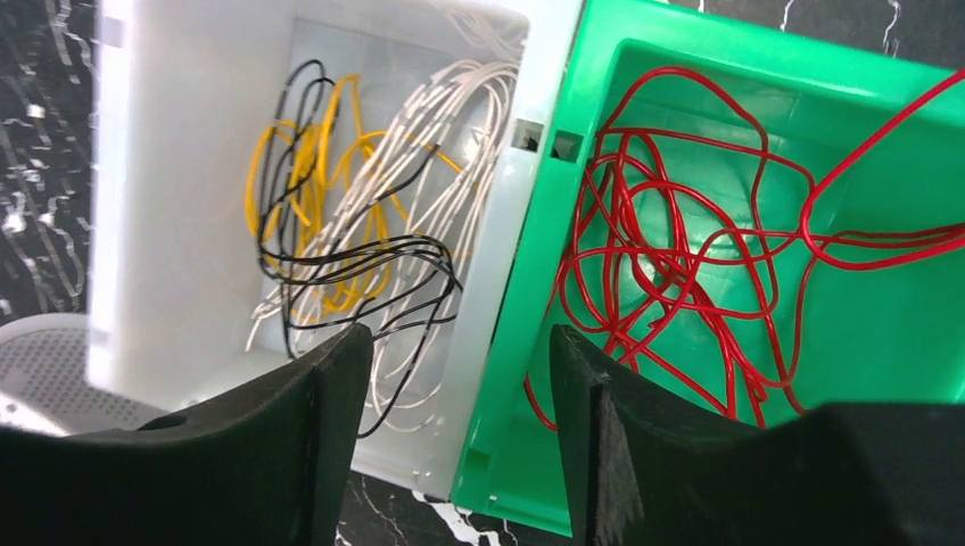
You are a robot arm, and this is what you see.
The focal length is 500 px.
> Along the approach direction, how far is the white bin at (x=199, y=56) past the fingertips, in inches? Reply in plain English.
The approach-axis offset between the TCP and the white bin at (x=199, y=56) is 2.5 in.
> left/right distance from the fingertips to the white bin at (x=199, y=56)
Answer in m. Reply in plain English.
Taken left-right from the claw, the white bin at (x=199, y=56) is located 0.077 m left.
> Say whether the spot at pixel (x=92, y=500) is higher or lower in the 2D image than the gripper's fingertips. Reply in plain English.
In the 2D image, the spot at pixel (x=92, y=500) appears lower than the gripper's fingertips.
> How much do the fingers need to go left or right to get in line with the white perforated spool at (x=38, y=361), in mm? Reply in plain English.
Lining my fingers up with the white perforated spool at (x=38, y=361) takes a sideways move of 220 mm left.
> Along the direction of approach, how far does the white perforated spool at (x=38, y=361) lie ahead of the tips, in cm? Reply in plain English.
The fingertips would draw even with the white perforated spool at (x=38, y=361) after a forward move of 4.9 cm.
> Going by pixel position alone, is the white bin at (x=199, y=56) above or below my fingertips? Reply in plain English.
In the 2D image, the white bin at (x=199, y=56) is above the fingertips.
